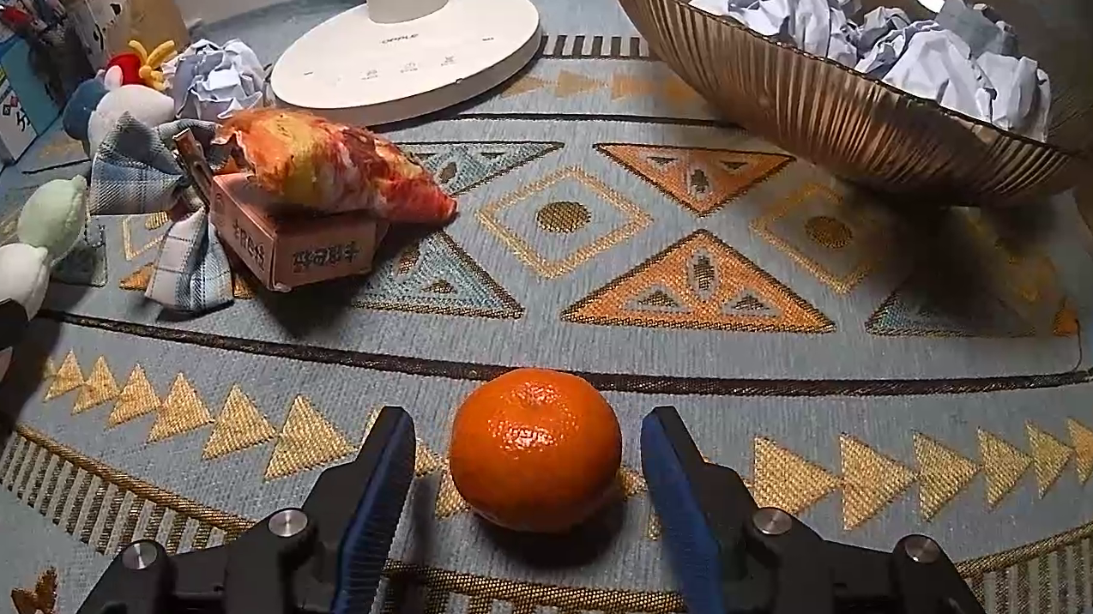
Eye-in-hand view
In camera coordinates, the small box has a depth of 0.15 m.
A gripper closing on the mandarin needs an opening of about 0.04 m.
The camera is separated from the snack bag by 0.15 m.
